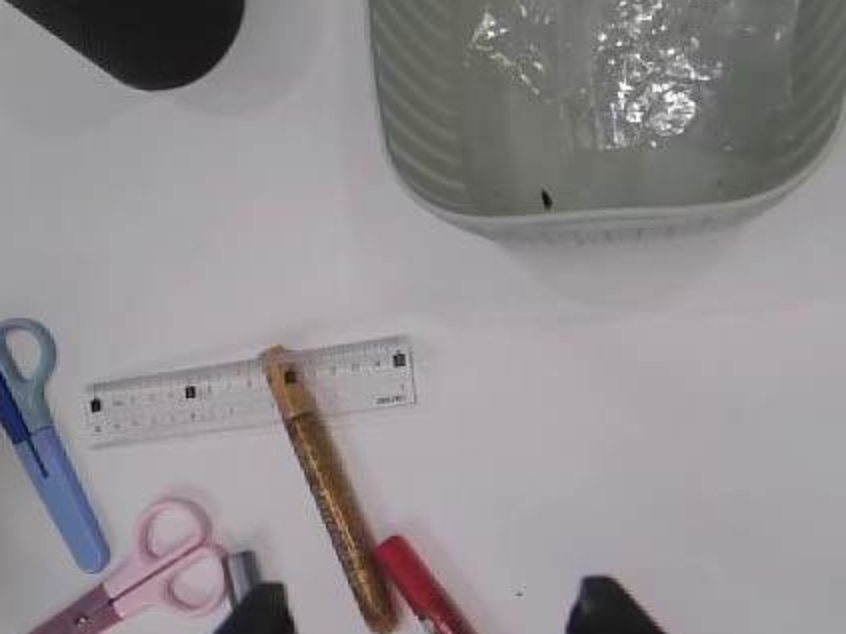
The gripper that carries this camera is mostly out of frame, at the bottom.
### How far would my fingertips travel in a straight line to get to the pen holder located at [157, 21]? In centimeters, please.
34.5 centimeters

### how far do I still have to push forward to be even with the basket located at [473, 155]
In centimeters, please.
31.3 centimeters

### i need the depth for the gold stick
In centimeters, please.
41.1 centimeters

### Exercise: find the lateral displacement from the fingertips to the gold stick. In centimeters, please.
3.9 centimeters left

### Must the jaws be moved left so they line up with the basket located at [473, 155]? Yes or no?
no

